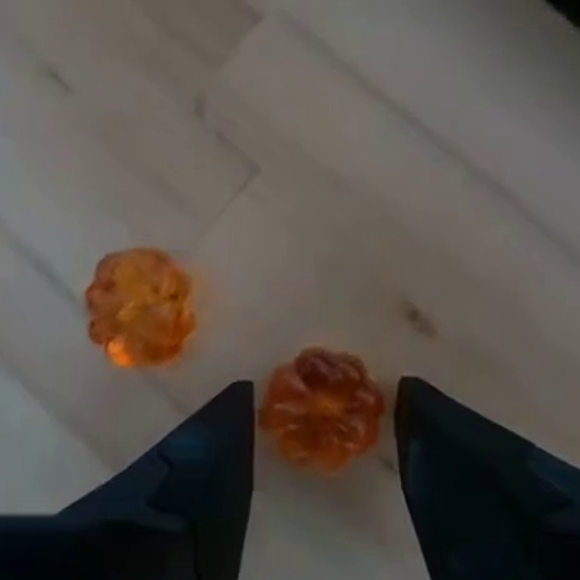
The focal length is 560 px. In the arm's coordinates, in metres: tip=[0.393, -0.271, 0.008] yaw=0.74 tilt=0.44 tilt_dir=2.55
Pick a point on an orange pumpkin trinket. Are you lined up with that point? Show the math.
Orange pumpkin trinket: at (321, 410)
Going straight down, the gripper lands at: (323, 405)
Offset right in the image ≈ 0.000 m
Offset up in the image ≈ 0.000 m
Image right, in the arm's axes = (cos(yaw), sin(yaw)) = (cos(0.74), sin(0.74)) = (0.738, 0.674)
Image up, in the arm's axes = (-sin(yaw), cos(yaw)) = (-0.674, 0.738)
Move = offset right · image right + offset up · image up = 0.000 · (0.738, 0.674) + 0.000 · (-0.674, 0.738) = (0.000, 0.000) m
Target = tip + move = (0.393, -0.271) + (0.000, 0.000) = (0.393, -0.271) m
Length of the move = √(0.000² + 0.000²) = 0.000 m
Lined up (within 0.02 m)? 0.000 < 0.02, so yes
